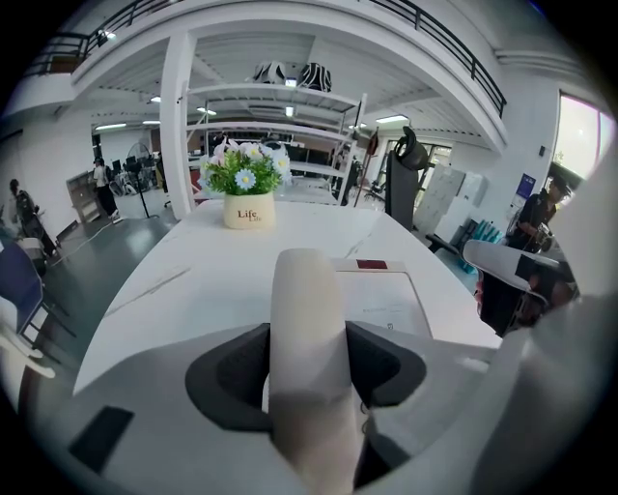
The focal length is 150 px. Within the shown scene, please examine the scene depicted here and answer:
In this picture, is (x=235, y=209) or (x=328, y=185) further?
(x=328, y=185)

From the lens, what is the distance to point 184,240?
0.257m

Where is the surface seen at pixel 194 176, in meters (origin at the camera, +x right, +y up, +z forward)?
(-1.562, 1.002, 1.598)

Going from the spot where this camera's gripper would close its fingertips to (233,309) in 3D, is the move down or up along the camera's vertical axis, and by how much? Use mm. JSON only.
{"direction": "down", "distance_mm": 25}

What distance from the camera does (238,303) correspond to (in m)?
0.174

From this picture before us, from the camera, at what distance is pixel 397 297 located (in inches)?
5.22

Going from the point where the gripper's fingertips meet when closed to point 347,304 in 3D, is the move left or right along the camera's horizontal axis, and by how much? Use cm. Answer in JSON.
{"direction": "right", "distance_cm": 2.8}

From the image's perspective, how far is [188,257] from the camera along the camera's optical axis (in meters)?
0.221

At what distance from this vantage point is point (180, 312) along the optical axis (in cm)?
14.3

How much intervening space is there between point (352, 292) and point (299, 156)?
8.056 feet

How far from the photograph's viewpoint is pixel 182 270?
0.196 metres

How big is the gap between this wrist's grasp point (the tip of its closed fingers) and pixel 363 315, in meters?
0.043

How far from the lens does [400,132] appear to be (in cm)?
316.8

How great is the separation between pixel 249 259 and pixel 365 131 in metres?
6.290

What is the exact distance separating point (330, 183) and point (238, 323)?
235.1cm

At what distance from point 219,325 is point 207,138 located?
8.232 feet

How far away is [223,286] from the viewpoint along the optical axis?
0.621ft

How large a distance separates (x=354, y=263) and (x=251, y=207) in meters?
0.239

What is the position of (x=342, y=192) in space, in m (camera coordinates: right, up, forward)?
(0.436, 0.695, 1.719)

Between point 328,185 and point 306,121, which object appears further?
point 306,121

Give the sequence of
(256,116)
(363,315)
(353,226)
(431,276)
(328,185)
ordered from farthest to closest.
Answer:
(256,116)
(328,185)
(353,226)
(431,276)
(363,315)

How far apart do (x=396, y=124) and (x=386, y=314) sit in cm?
500.7

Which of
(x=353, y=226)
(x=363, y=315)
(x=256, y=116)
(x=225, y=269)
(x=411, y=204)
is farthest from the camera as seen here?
(x=256, y=116)

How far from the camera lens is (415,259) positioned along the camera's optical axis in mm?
311

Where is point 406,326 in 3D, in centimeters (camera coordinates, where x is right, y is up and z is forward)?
(9.5, -7.5, 11.4)

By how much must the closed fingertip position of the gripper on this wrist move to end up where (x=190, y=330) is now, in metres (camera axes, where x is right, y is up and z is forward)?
(-0.146, -0.043, 0.021)

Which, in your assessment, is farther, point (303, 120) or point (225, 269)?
point (303, 120)
